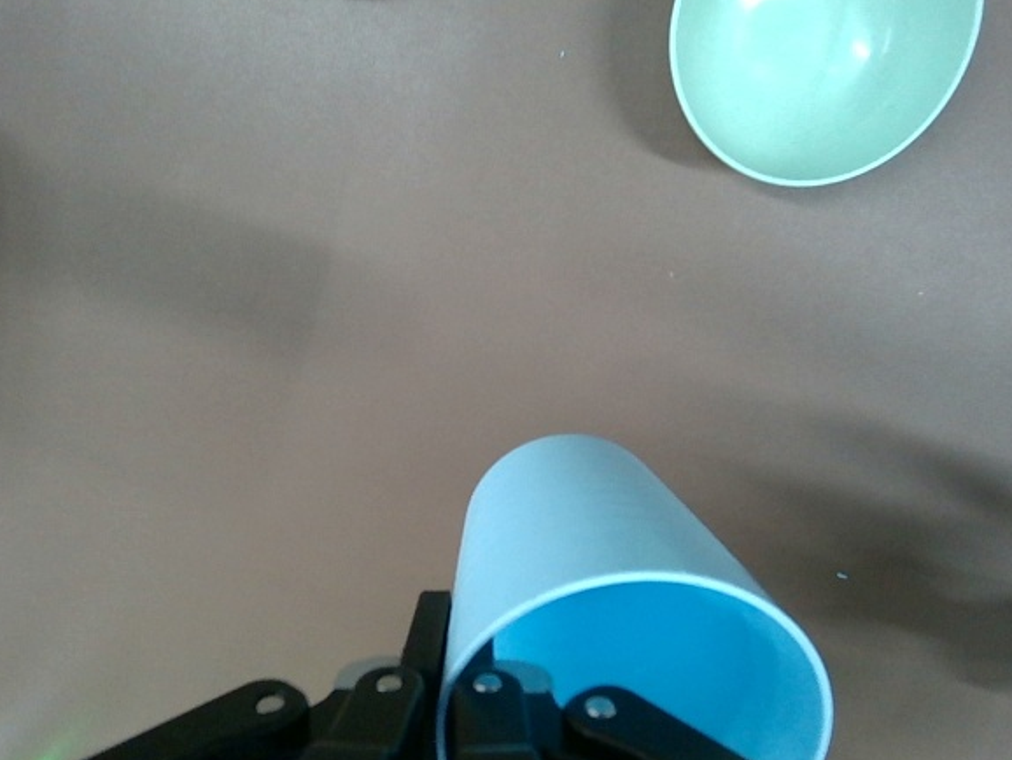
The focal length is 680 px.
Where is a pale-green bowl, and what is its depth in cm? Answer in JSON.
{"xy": [825, 69], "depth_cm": 34.6}
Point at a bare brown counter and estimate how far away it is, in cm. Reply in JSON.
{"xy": [284, 324], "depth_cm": 42.8}
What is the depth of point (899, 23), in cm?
32.6
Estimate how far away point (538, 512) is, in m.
0.152
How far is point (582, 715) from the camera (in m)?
0.109
